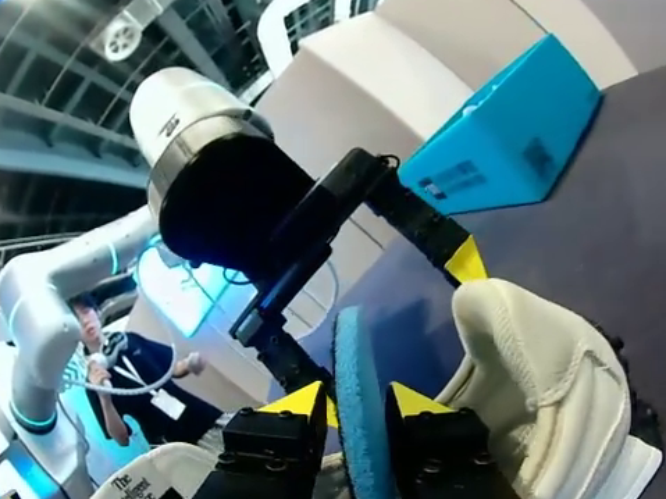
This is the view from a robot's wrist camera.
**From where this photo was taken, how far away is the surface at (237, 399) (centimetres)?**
About 195.7 centimetres.

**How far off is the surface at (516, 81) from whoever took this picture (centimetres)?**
About 27.9 centimetres.

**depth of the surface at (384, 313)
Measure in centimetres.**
About 49.6 centimetres.

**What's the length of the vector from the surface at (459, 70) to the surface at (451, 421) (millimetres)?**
About 2273 millimetres.

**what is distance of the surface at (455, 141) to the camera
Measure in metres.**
About 0.353 metres.

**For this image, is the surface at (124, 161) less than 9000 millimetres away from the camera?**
Yes.

